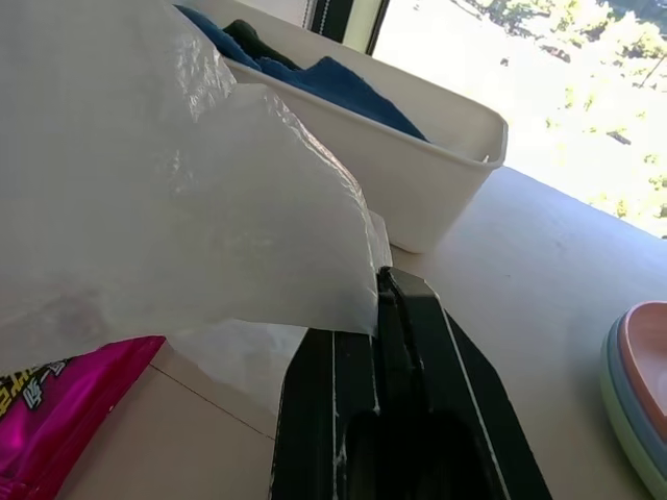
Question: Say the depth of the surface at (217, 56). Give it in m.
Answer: 0.100 meters

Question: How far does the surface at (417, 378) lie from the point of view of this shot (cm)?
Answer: 6.1 centimeters

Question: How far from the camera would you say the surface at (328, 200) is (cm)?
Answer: 7.5 centimeters

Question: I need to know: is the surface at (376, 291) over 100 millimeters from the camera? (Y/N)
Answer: N

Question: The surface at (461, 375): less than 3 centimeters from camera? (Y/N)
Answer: N

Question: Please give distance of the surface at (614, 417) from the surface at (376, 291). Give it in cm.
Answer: 24.8 centimeters

